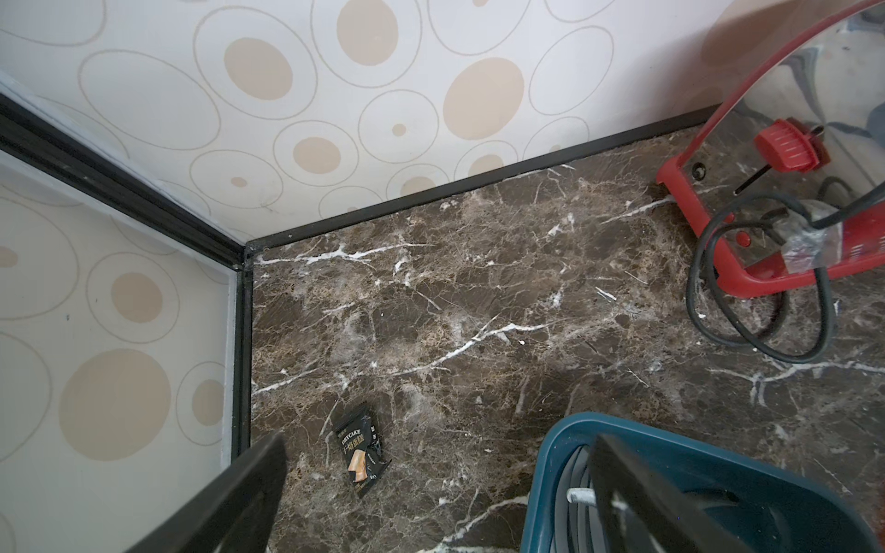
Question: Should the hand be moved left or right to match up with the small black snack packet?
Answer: left

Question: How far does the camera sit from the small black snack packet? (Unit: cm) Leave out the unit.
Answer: 35.2

